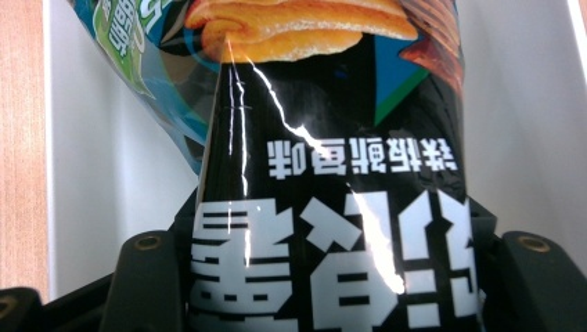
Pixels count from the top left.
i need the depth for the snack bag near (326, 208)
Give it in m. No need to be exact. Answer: 0.06
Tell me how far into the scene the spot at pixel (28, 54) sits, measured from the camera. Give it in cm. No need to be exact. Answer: 15
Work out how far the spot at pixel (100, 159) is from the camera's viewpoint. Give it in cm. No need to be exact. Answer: 15
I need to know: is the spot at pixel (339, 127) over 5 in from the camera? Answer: no
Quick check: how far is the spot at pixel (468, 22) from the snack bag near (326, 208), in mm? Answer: 144
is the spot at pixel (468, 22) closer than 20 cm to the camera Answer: yes
